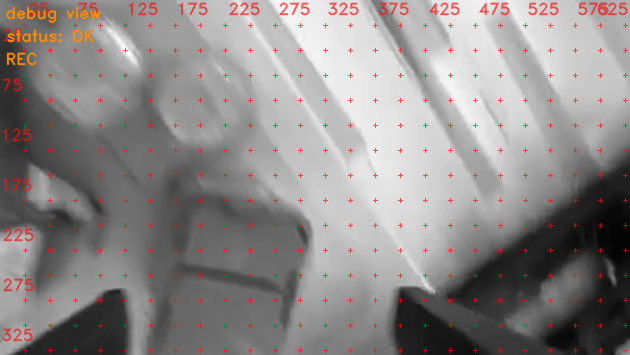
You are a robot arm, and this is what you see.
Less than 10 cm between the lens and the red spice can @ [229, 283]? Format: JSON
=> {"answer": false}
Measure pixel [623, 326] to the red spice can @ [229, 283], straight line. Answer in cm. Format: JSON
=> {"answer_cm": 21.0}
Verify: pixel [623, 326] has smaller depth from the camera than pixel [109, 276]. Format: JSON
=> {"answer": false}
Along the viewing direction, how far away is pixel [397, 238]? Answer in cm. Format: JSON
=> {"answer_cm": 28.3}
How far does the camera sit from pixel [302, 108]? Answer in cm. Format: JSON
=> {"answer_cm": 26.5}
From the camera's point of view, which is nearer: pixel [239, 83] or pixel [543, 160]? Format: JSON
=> {"answer": "pixel [239, 83]"}
